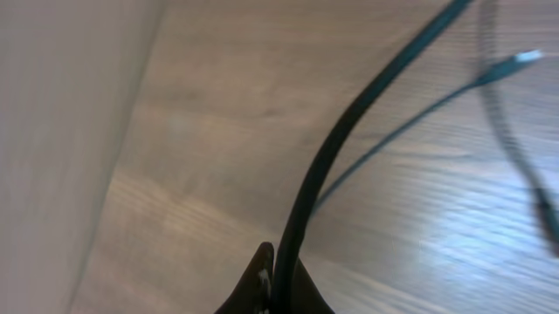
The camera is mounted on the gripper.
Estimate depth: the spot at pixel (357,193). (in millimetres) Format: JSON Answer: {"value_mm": 255}
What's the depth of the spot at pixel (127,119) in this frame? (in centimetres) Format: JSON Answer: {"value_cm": 38.3}
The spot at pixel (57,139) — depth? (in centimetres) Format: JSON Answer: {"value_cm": 33.0}
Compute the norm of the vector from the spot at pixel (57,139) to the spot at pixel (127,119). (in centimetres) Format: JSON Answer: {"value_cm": 8.3}
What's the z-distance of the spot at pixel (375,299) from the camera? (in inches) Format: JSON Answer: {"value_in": 9.4}
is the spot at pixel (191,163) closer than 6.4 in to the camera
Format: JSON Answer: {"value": false}
